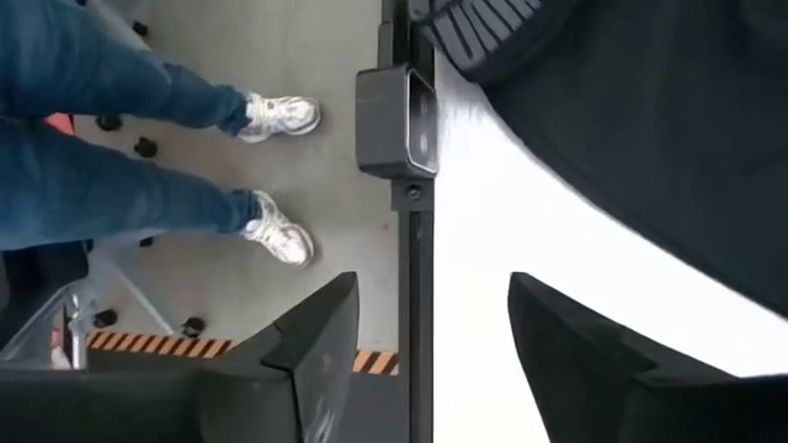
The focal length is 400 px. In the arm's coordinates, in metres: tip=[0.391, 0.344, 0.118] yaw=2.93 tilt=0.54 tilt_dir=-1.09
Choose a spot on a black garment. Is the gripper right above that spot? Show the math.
Black garment: at (644, 102)
Spot straight below the gripper: (490, 269)
Gap right in the image ≈ 0.071 m
Gap up in the image ≈ 0.079 m
Image right, in the arm's axes = (cos(yaw), sin(yaw)) = (cos(2.93), sin(2.93)) = (-0.978, 0.210)
Image up, in the arm's axes = (-sin(yaw), cos(yaw)) = (-0.210, -0.978)
Move = gap right · image right + gap up · image up = 0.071 · (-0.978, 0.210) + 0.079 · (-0.210, -0.978) = (-0.086, -0.062) m
Goal = tip + move = (0.391, 0.344) + (-0.086, -0.062) = (0.305, 0.282) m
Length of the move = √((-0.086)² + (-0.062)²) = 0.106 m
Lined up (within 0.02 m)? 0.106 ≥ 0.02, so no
